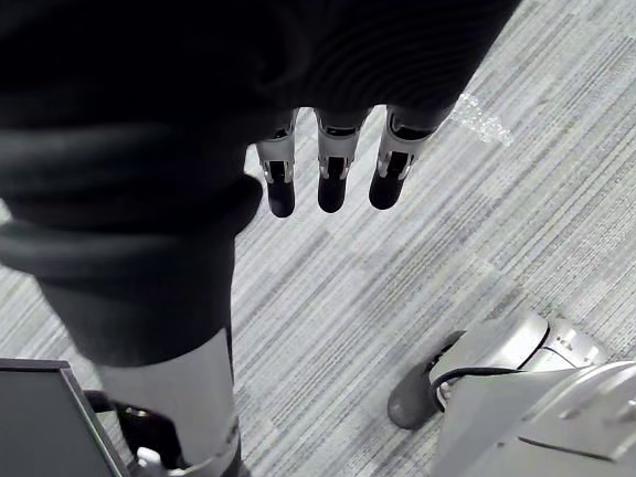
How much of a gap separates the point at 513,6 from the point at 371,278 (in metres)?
0.556

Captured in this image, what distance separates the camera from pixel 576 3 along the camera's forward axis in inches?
24.38

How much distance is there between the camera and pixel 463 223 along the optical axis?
1.900 ft

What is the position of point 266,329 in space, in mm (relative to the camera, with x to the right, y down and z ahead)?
(-101, 178, 636)

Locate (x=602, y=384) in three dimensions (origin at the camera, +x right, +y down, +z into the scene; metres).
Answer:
(0.127, 0.065, 0.147)

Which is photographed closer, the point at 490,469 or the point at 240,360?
the point at 490,469

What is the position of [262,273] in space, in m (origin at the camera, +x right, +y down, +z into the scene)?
(-0.115, 0.072, 0.673)

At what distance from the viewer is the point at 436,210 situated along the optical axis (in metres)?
0.597

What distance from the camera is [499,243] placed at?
55.5cm

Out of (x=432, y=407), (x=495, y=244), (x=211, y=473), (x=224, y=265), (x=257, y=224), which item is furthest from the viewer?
(x=257, y=224)

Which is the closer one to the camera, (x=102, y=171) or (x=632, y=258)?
(x=102, y=171)

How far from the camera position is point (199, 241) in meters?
0.062

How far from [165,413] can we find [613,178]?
0.688 metres

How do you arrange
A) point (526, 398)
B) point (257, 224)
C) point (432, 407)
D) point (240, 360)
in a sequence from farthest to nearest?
point (257, 224), point (240, 360), point (432, 407), point (526, 398)

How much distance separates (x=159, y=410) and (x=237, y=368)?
60.5 centimetres

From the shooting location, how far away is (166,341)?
0.227 feet

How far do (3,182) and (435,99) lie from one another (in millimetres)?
86

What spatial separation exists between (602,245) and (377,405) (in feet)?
1.402

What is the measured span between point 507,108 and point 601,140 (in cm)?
15.1

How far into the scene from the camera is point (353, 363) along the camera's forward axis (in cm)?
57.1

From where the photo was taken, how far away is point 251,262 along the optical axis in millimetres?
688

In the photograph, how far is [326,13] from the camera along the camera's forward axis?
5.5 cm

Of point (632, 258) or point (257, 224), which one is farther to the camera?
point (257, 224)
